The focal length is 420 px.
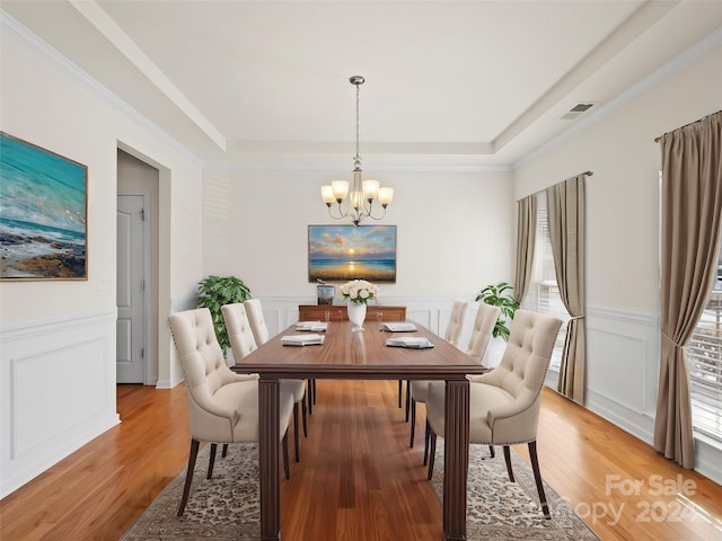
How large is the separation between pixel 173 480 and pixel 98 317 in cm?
148

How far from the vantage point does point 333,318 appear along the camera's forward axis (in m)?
4.97

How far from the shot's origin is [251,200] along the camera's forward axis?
18.1 feet

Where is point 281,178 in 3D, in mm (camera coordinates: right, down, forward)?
(-1059, -1224, 5539)

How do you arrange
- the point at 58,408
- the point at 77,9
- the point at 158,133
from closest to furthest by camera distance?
the point at 77,9 → the point at 58,408 → the point at 158,133

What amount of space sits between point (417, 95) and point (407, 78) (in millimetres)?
354

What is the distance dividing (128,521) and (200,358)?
840 mm

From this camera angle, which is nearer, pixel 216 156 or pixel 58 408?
pixel 58 408

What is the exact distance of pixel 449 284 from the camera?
5.58 meters

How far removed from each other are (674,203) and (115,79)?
400 centimetres

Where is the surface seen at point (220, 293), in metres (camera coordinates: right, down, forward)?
(-1.67, 0.28, 4.96)

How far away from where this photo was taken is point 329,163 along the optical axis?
5.47m

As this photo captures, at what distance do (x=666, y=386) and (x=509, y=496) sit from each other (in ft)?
4.63

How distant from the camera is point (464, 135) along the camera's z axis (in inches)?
189

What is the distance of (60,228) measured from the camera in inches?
109

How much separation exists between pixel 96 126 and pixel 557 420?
4.38m

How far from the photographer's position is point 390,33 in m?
2.71

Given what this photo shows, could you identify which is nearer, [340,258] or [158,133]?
[158,133]

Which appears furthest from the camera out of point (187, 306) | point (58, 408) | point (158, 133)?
point (187, 306)

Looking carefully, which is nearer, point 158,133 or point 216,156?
point 158,133

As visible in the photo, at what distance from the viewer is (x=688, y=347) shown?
2785 millimetres

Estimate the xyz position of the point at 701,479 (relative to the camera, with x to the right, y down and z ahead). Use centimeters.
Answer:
(202, 124, 247)

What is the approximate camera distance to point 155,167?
4.41 metres
